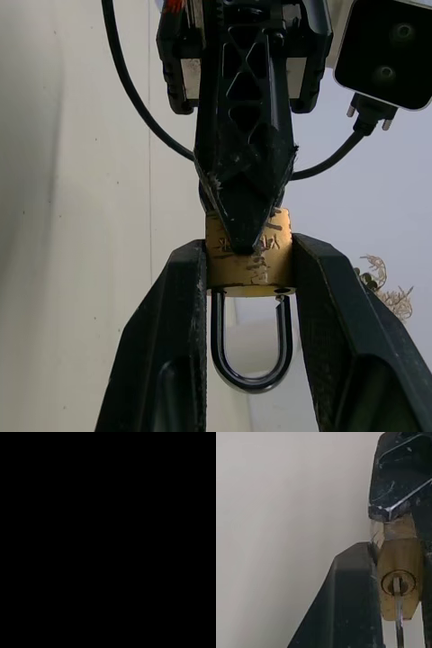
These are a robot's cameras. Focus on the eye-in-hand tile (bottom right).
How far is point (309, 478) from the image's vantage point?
374 millimetres

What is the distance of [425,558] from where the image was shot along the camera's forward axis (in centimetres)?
8.8

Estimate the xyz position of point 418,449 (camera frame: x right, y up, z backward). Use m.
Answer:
(0.023, 0.022, -0.103)

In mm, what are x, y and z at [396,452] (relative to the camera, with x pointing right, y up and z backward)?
(18, 21, -100)

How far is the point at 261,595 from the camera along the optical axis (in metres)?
0.27

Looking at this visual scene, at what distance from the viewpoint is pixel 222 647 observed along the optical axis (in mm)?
237

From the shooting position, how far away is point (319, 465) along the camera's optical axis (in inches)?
15.51

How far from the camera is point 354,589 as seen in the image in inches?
2.93

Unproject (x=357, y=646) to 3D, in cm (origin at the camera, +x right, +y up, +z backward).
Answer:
(0.5, -1.6, -6.4)

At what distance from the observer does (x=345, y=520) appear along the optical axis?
13.33 inches

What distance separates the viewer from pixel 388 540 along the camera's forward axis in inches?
3.51

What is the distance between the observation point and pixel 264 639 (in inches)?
9.65
